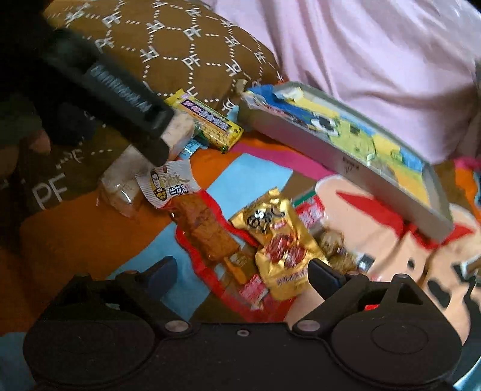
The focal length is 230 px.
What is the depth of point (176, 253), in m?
0.158
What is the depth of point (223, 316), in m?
0.129
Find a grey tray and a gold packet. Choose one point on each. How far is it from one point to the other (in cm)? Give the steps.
Grey tray: pixel (433, 220), depth ≈ 21.5 cm
Gold packet: pixel (269, 219), depth ≈ 20.6 cm
Difference in the image plane ≈ 22.4 cm
Depth difference = 21.5 - 20.6 = 0.9 cm
Straight-line distance = sqrt(difference in the image plane^2 + depth difference^2) = sqrt(22.4^2 + 0.9^2) = 22.4 cm
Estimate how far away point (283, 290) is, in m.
0.171
